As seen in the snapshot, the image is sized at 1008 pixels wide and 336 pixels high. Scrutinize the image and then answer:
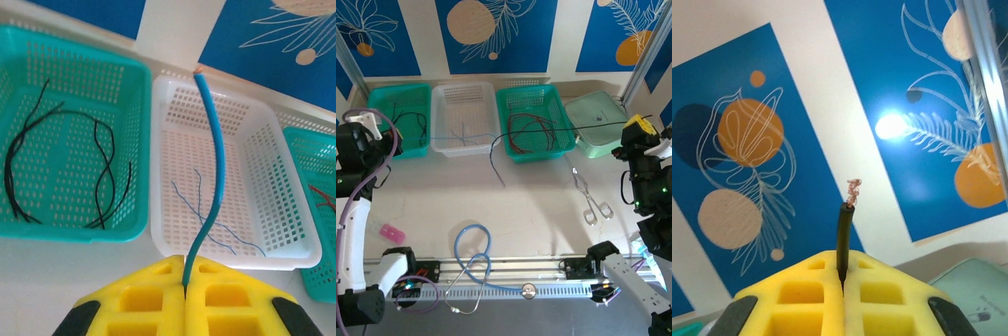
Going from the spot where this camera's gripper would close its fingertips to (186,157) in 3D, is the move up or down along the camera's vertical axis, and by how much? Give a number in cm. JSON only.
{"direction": "up", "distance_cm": 5.6}

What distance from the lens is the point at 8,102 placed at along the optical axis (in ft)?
1.60

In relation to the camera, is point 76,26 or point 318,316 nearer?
point 318,316

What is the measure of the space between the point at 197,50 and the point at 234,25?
0.263ft

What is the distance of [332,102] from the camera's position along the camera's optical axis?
0.59 m

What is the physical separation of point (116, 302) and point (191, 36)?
515mm

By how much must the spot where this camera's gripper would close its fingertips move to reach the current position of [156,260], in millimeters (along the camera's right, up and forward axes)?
(-24, -107, 328)

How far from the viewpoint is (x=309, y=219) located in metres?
0.42

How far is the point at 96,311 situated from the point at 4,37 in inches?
20.49

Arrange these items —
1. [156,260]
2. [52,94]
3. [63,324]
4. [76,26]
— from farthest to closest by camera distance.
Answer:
1. [52,94]
2. [76,26]
3. [156,260]
4. [63,324]

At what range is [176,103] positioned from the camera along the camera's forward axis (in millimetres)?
553

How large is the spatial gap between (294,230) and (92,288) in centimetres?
31.9

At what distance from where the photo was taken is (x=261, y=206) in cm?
51.3

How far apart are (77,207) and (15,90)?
25.3 cm

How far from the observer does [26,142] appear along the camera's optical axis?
464 mm

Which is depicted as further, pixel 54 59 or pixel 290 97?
pixel 290 97

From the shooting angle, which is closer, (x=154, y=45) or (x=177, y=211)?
(x=177, y=211)

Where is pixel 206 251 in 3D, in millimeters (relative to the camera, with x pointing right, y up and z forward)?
(63, -137, 450)

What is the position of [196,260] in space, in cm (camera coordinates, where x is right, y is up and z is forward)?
(0.9, -2.9, 8.6)

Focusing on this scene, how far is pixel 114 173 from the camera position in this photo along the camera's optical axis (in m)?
0.48

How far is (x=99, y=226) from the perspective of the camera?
0.42 m

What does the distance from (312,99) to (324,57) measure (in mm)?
100

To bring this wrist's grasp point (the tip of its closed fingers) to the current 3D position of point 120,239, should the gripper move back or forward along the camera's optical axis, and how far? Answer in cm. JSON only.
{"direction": "forward", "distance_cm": 22.2}

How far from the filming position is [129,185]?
400 millimetres

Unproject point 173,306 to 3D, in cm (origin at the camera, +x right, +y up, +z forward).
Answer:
(0.1, -3.1, 6.2)

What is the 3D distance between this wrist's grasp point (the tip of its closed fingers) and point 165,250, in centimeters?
24.1

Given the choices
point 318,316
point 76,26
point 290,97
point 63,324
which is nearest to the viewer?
point 63,324
